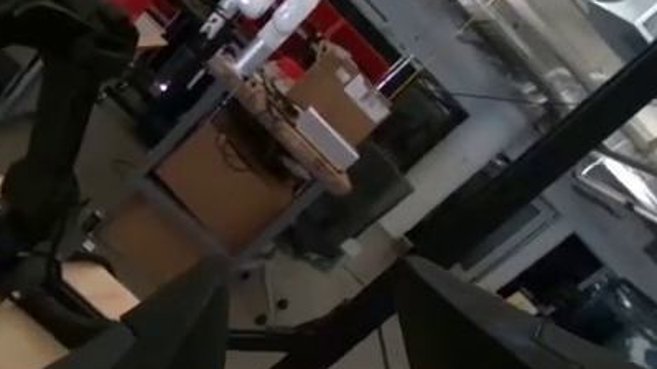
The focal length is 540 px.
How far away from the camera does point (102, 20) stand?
39.6 cm

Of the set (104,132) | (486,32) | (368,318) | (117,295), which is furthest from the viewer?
(486,32)

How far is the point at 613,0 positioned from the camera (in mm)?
3554

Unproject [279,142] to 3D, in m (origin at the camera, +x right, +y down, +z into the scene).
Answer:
(-0.216, -0.177, 2.250)

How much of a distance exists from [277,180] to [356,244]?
2.965ft

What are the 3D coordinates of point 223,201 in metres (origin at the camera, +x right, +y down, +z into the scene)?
(-0.477, 0.078, 2.352)

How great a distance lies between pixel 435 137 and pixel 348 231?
7.718ft

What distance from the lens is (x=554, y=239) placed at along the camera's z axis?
541.0cm

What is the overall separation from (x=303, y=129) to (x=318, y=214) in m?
0.838

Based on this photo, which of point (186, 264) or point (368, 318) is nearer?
point (368, 318)

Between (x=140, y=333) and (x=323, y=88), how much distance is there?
2.463 m

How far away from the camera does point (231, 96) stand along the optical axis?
89.76 inches

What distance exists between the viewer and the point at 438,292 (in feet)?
0.287

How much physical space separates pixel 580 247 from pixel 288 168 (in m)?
3.917

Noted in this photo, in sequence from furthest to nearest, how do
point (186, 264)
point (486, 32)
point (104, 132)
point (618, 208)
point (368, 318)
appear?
point (618, 208) > point (486, 32) > point (104, 132) > point (186, 264) > point (368, 318)

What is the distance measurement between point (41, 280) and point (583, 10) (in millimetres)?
3975

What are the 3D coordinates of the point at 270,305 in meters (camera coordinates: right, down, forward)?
(-0.351, 0.719, 3.144)

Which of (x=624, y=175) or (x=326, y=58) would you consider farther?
(x=624, y=175)

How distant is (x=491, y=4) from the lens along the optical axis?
4582mm

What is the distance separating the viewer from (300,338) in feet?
2.110

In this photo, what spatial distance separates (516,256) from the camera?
5.459 meters

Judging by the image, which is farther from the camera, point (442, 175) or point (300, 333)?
point (442, 175)

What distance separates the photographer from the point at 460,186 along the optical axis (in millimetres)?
5199
